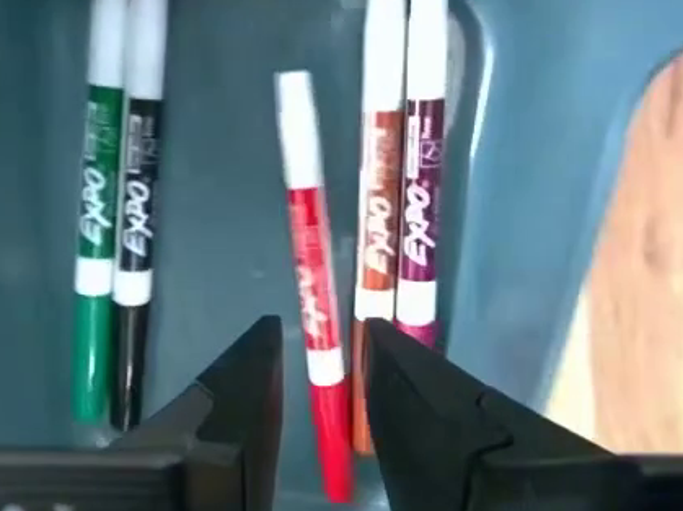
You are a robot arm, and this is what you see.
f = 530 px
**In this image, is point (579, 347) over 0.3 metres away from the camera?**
no

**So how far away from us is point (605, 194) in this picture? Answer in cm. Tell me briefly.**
The depth of point (605, 194) is 14.8 centimetres.

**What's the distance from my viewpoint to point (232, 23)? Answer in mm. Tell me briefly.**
Point (232, 23) lies at roughly 128 millimetres from the camera.

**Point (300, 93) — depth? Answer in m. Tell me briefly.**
From the lens, point (300, 93) is about 0.131 metres away.

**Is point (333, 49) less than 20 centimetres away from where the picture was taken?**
yes

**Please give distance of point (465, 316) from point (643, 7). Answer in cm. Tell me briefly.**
The straight-line distance between point (465, 316) and point (643, 7) is 8.8 centimetres.

